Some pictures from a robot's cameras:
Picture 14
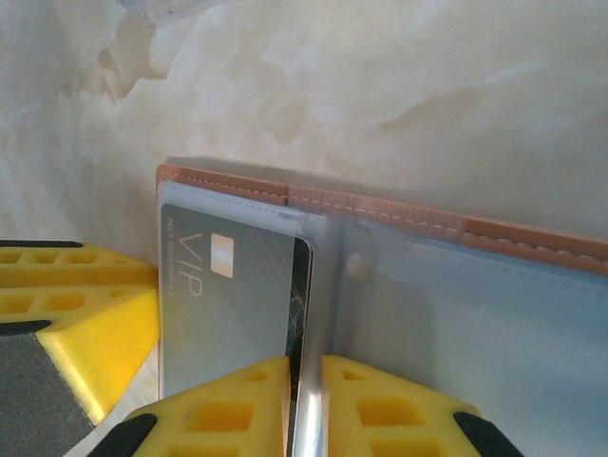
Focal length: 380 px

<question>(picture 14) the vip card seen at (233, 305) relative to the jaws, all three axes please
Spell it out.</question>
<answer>two centimetres to the left / one centimetre up / one centimetre forward</answer>
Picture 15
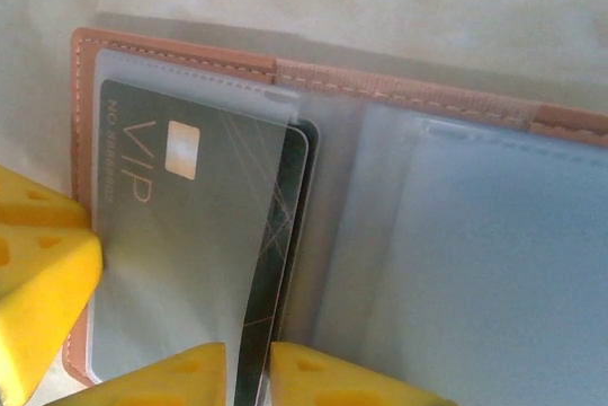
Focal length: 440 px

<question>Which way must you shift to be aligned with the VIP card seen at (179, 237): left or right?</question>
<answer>left</answer>
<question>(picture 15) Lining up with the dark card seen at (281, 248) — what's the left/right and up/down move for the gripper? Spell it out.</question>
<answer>one centimetre to the right / three centimetres up</answer>
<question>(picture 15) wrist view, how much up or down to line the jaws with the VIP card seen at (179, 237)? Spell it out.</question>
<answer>two centimetres up</answer>
